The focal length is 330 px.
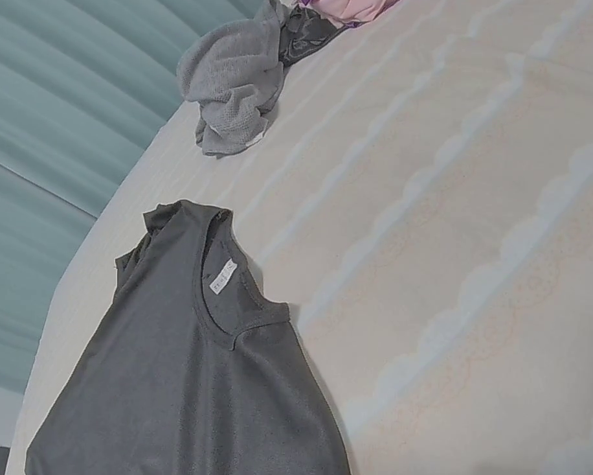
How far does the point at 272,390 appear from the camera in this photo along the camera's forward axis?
177mm

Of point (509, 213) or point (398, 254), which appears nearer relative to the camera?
point (509, 213)

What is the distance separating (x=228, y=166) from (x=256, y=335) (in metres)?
0.291

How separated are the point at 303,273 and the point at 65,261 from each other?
1.864 meters

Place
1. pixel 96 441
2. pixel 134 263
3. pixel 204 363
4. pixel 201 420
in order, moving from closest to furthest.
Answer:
pixel 201 420, pixel 204 363, pixel 96 441, pixel 134 263

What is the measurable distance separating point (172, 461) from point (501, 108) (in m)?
0.327

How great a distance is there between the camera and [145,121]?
1.467m

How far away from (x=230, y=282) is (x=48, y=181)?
1.629m

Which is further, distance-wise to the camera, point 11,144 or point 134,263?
point 11,144

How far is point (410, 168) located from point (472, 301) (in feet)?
0.345

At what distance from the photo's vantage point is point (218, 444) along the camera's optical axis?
0.181 m

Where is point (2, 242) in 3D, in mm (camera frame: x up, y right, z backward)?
(65, -1550, -1424)

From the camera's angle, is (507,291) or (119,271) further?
(119,271)

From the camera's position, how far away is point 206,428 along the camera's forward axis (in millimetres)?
196

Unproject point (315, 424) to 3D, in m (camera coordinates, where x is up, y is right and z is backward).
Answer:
(-0.090, 0.011, -0.147)

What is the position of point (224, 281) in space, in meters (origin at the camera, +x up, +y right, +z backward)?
(-0.037, -0.062, -0.284)

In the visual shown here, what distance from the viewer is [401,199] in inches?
8.22

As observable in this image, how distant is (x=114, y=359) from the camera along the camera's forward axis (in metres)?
0.364

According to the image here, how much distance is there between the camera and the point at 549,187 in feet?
0.486

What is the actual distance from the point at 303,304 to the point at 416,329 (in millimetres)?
81

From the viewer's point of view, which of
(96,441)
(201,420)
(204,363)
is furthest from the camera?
(96,441)

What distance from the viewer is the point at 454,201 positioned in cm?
18.2

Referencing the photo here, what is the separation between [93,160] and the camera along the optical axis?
57.01 inches
